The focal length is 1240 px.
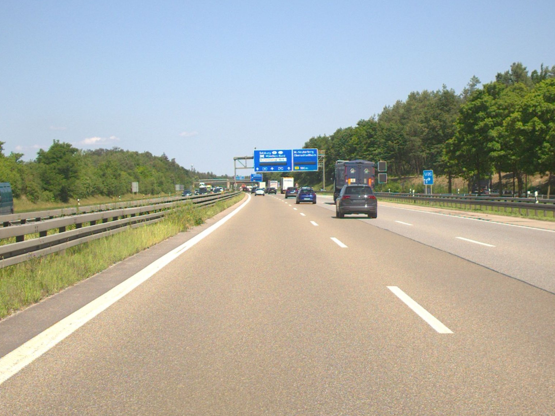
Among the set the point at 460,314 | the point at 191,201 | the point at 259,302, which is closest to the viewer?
the point at 460,314

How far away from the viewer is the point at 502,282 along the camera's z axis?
18821mm

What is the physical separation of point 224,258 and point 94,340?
1294cm

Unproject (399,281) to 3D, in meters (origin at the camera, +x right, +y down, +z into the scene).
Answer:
(1.89, 1.13, 19.30)

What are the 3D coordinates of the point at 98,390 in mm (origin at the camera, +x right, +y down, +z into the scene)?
(-1310, 1328, 9115)

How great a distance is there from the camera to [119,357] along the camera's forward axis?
10846mm

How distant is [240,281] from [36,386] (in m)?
9.76

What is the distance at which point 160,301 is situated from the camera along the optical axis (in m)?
15.9

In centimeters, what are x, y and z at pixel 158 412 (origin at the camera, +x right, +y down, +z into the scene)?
(-78, 134, 818)

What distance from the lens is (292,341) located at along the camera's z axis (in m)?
12.0

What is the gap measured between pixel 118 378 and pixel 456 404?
2.73 meters

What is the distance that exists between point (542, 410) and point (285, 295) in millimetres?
8595

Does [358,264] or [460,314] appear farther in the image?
[358,264]

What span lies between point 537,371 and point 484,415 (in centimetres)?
205

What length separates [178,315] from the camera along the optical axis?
46.9ft

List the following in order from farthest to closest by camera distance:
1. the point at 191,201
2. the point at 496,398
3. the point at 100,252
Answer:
1. the point at 191,201
2. the point at 100,252
3. the point at 496,398

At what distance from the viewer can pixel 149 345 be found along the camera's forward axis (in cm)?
1161

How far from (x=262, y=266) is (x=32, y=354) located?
11593 millimetres

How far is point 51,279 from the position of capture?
17492 millimetres

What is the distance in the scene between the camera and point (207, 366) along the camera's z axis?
1023 centimetres

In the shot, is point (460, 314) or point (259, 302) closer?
point (460, 314)

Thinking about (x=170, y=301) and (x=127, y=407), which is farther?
(x=170, y=301)

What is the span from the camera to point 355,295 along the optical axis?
1687 centimetres
